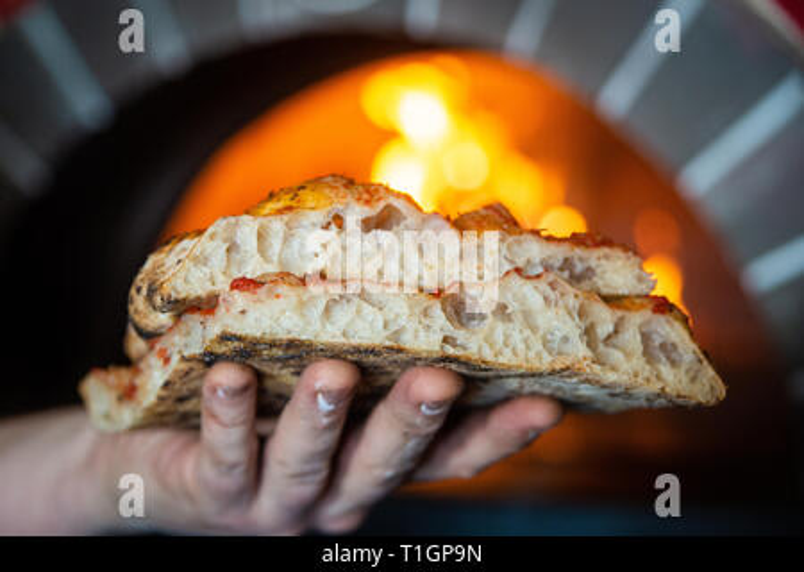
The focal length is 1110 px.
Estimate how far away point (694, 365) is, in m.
0.40
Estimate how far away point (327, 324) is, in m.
0.38
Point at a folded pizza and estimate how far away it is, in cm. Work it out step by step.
Pixel: (397, 328)
Edge pixels: (129, 306), (686, 322)
Span in the image = √((686 - 129)² + (322 - 306)²) = 557 px
Real span ≈ 19.5 cm
Depth = focal length × real span / span in the image = 1110 × 19.5 / 557 = 38.9 cm
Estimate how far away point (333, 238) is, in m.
0.39
